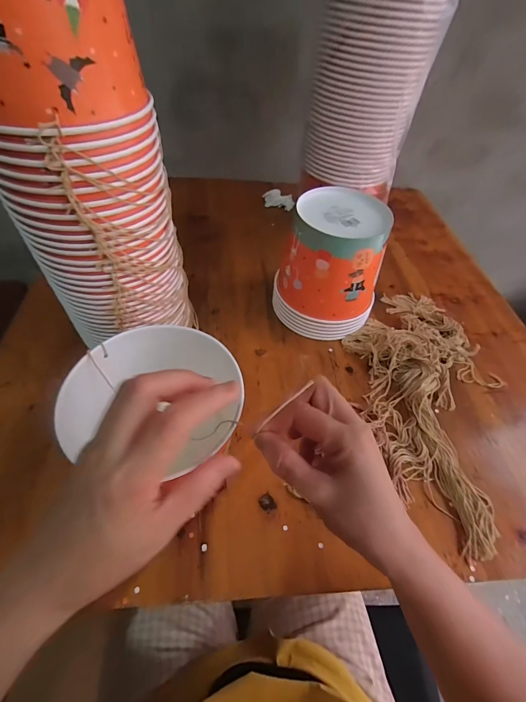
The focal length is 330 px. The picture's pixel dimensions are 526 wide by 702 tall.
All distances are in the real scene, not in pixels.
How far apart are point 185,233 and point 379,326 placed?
0.42 m

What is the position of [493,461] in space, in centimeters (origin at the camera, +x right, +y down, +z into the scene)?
(29.4, 14.1, 41.7)

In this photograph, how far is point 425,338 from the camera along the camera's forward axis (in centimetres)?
50.6

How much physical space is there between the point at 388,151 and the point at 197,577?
2.112 feet

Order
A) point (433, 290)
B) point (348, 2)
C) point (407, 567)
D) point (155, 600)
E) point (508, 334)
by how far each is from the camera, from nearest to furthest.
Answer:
point (407, 567) < point (155, 600) < point (348, 2) < point (508, 334) < point (433, 290)

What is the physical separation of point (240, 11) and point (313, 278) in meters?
0.56

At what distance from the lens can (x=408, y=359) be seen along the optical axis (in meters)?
0.49

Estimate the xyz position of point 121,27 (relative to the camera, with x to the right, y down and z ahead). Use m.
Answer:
(-0.111, -0.255, 0.258)

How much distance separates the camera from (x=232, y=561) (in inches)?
13.43

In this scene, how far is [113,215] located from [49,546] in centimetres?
27.5

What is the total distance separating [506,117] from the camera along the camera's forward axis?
29.62 inches

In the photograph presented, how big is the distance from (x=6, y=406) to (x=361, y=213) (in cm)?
54.0

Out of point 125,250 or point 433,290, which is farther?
point 433,290

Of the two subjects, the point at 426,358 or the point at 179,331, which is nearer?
the point at 179,331

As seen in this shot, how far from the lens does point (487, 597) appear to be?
2.949ft

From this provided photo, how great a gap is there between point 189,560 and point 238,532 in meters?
0.06

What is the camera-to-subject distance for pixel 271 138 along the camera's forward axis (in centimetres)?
75.4

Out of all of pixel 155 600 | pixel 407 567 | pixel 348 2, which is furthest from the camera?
pixel 348 2

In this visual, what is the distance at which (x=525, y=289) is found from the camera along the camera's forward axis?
1266 mm

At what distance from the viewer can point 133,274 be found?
0.37 meters

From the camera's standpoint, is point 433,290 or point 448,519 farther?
point 433,290

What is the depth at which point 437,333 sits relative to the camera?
52.2cm

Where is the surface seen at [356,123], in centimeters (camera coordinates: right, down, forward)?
(14.8, -35.9, 51.6)
